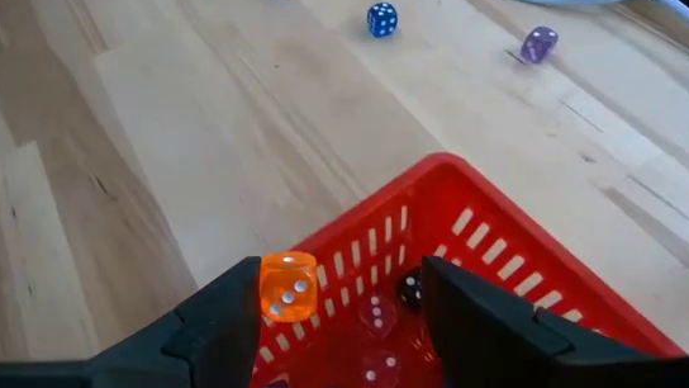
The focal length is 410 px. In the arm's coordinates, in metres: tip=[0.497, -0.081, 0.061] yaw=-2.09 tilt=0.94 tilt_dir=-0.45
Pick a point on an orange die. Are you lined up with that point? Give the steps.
Orange die: at (289, 287)
Going straight down, the gripper lands at: (351, 329)
Gap right in the picture ≈ -0.015 m
Gap up in the picture ≈ -0.006 m (as if seen from straight overhead; perspective puts the point's pixel above the landing spot)
Picture right, in the arm's axes = (cos(yaw), sin(yaw)) = (cos(-2.09), sin(-2.09)) = (-0.496, -0.868)
Picture up, in the arm's axes = (-sin(yaw), cos(yaw)) = (0.868, -0.496)
Move = gap right × picture right + gap up × picture up = -0.015 × (-0.496, -0.868) + (-0.006) × (0.868, -0.496) = (0.002, 0.016) m
New position = tip + move = (0.497, -0.081) + (0.002, 0.016) = (0.499, -0.065) m
Distance to move = √(0.002² + 0.016²) = 0.016 m
Lined up (within 0.02 m)? 0.016 < 0.02, so yes
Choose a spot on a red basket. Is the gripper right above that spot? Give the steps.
Red basket: at (490, 246)
Going straight down, the gripper lands at: (351, 329)
Gap right in the picture ≈ 0.048 m
Gap up in the picture ≈ 0.017 m
Picture right, in the arm's axes = (cos(yaw), sin(yaw)) = (cos(-2.09), sin(-2.09)) = (-0.496, -0.868)
Picture up, in the arm's axes = (-sin(yaw), cos(yaw)) = (0.868, -0.496)
Move = gap right × picture right + gap up × picture up = 0.048 × (-0.496, -0.868) + 0.017 × (0.868, -0.496) = (-0.009, -0.050) m
New position = tip + move = (0.497, -0.081) + (-0.009, -0.050) = (0.488, -0.131) m
Distance to move = √((-0.009)² + (-0.050)²) = 0.051 m
Lined up (within 0.02 m)? 0.051 ≥ 0.02, so no
